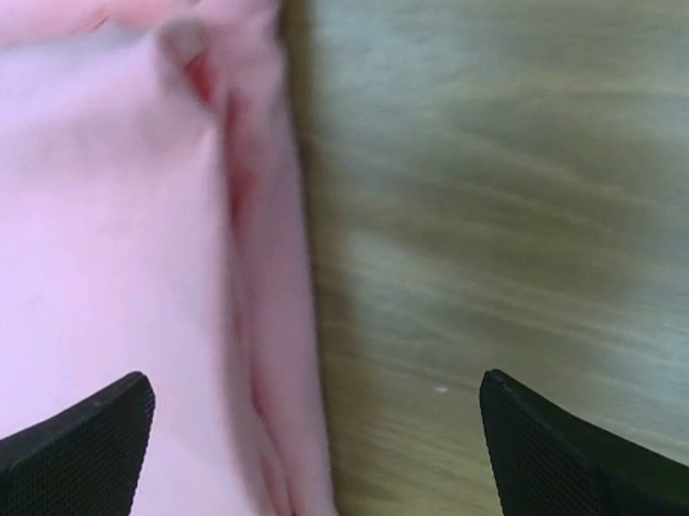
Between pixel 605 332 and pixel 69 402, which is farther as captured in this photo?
pixel 69 402

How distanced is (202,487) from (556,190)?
14.7 cm

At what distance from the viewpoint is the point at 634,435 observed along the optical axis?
7.37 inches

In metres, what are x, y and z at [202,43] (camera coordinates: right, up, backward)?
(-0.038, 0.057, -0.165)

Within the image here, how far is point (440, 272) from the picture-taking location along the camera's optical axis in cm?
19.5

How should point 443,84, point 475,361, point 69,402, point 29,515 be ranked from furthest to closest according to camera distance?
point 69,402 > point 475,361 > point 443,84 > point 29,515

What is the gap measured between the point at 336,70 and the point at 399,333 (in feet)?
0.29

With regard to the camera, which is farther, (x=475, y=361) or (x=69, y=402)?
(x=69, y=402)

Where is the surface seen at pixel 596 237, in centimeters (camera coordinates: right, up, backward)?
(7.3, 0.6, -17.5)

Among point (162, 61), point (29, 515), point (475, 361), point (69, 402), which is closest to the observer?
point (29, 515)

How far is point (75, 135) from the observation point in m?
0.18

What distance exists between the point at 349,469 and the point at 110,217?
12.9 cm

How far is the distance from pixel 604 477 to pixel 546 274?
109mm

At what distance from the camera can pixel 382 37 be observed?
0.592 ft

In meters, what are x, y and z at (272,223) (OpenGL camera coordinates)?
(-0.023, 0.011, -0.195)

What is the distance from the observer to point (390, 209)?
19.5cm

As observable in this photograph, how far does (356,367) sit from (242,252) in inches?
2.48

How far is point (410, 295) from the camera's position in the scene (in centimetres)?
20.1

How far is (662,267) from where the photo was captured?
0.17 m

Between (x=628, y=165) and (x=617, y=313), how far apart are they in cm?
4.4

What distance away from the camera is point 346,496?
0.24 meters

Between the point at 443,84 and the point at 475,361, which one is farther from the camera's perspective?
the point at 475,361

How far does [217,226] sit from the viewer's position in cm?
17.2
